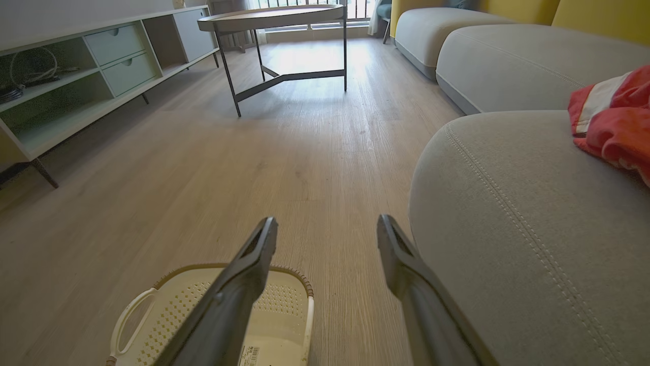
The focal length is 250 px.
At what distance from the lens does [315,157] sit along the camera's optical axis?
3.419 ft

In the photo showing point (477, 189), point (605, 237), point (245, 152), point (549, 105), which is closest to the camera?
point (605, 237)

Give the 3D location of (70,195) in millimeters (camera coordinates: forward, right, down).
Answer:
(968, -1022, 58)

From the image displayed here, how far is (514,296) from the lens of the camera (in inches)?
9.26

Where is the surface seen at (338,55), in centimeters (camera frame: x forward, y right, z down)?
(241.3, 12.7, -121.0)

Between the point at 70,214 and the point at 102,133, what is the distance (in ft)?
2.511

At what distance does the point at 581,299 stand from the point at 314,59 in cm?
253.7

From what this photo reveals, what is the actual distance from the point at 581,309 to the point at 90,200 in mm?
1330

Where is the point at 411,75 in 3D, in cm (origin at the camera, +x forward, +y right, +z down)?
(179.4, 61.7, -75.8)

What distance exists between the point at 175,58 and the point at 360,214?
1.937 m

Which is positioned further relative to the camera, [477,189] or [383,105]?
[383,105]

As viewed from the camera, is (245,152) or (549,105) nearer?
(549,105)

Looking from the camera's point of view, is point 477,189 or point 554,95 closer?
point 477,189

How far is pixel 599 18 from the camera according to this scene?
100.7 cm

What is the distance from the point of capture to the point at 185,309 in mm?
473

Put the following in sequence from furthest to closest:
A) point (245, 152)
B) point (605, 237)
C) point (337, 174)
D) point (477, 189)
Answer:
point (245, 152) > point (337, 174) > point (477, 189) > point (605, 237)

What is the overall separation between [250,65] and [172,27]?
2.437 feet

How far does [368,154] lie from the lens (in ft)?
3.361

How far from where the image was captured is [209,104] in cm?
164.1

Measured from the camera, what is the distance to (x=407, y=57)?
6.740 feet

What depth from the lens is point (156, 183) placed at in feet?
3.242

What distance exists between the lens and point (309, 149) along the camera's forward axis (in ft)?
3.613

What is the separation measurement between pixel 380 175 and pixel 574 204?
674 mm
